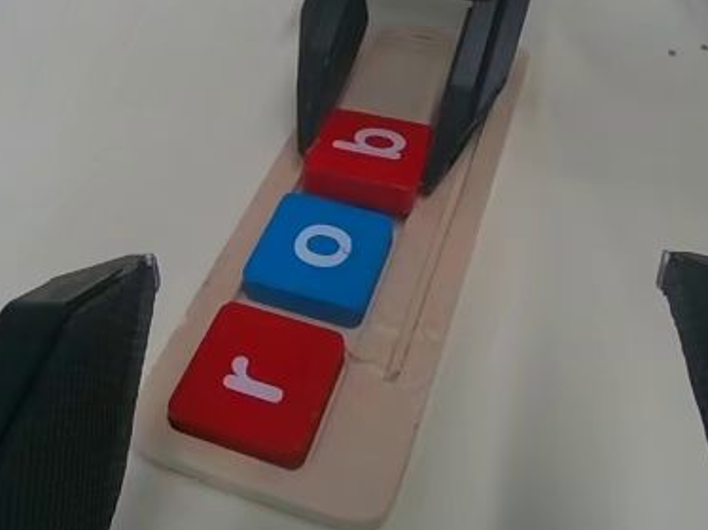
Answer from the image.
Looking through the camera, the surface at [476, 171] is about 21.0 centimeters away.
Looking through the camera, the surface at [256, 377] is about 16.4 centimeters away.
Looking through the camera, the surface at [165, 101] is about 23.7 centimeters away.
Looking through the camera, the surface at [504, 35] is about 19.9 centimeters away.
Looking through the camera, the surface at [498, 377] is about 17.6 centimeters away.
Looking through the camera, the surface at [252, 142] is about 22.3 centimeters away.
